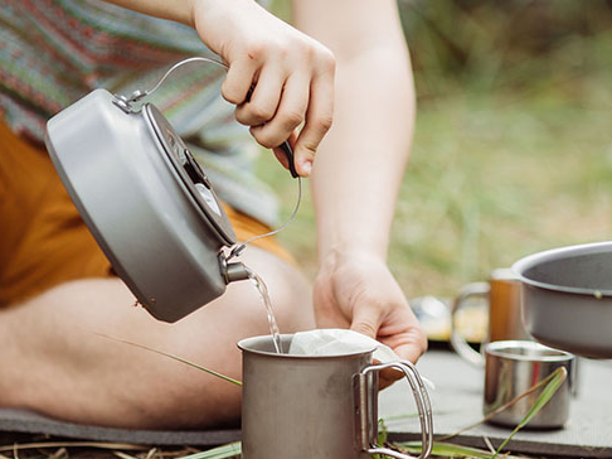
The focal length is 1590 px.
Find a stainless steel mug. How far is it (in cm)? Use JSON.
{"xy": [315, 421], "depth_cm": 105.7}
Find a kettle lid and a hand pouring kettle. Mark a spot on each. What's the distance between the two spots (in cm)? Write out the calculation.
Kettle lid: pixel (189, 174), depth ≈ 108.7 cm
Hand pouring kettle: pixel (145, 199), depth ≈ 101.0 cm
Offset in the image plane ≈ 2.9 cm
Depth offset = 108.7 − 101.0 = 7.7 cm
Straight-line distance = √(offset in the image plane² + depth offset²) = √(2.9² + 7.7²) = 8.2 cm
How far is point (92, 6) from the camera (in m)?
1.417
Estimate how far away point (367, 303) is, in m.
1.181
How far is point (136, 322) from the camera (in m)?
1.291
